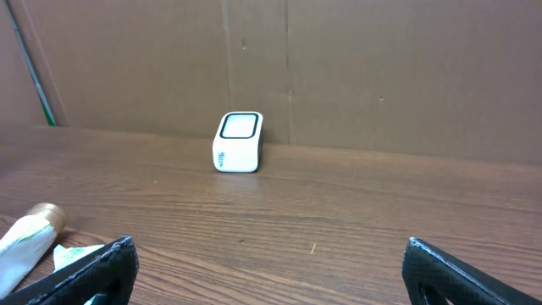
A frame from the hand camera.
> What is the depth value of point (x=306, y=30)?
Roughly 21.9 in from the viewpoint.
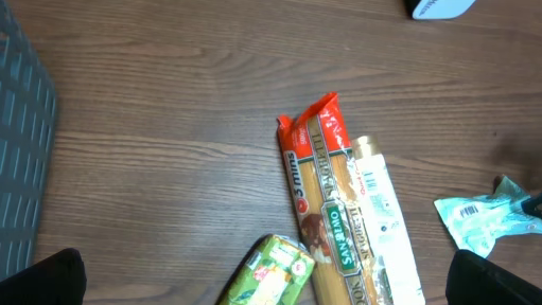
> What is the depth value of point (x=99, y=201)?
Roughly 14.7 in from the viewpoint.
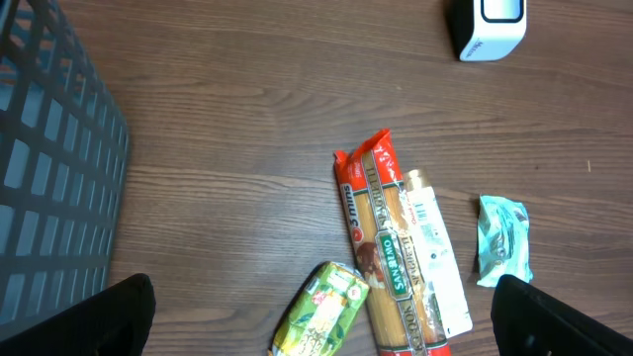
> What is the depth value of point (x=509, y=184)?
Roughly 18.7 in from the viewpoint.
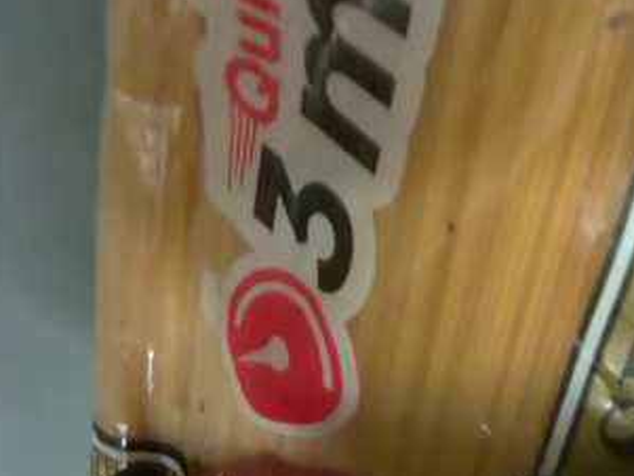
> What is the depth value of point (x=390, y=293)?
Roughly 2.5 in from the viewpoint.
